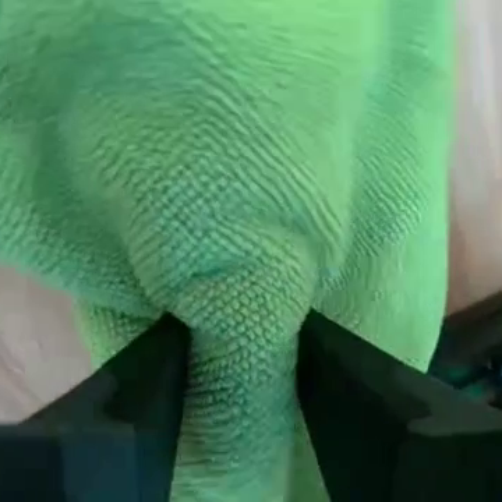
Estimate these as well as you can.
the microfiber cloth located at (179,151) left/right of gripper: left
EE vertical move in image to aim at the microfiber cloth located at (179,151): up
the microfiber cloth located at (179,151) range from camera (centimeters): 8.8
